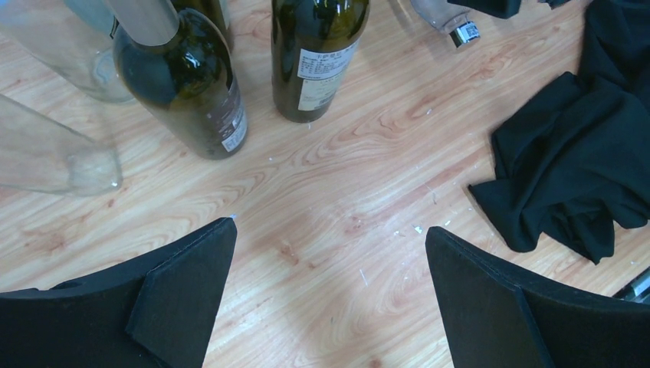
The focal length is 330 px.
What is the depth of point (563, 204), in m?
0.419
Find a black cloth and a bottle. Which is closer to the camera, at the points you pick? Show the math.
Black cloth: pixel (569, 185), depth ≈ 39.7 cm
Bottle: pixel (316, 28), depth ≈ 22.9 cm
Comparison: 22.9 < 39.7
Closer to the camera: bottle
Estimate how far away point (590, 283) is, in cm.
45.7
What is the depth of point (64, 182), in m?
0.300
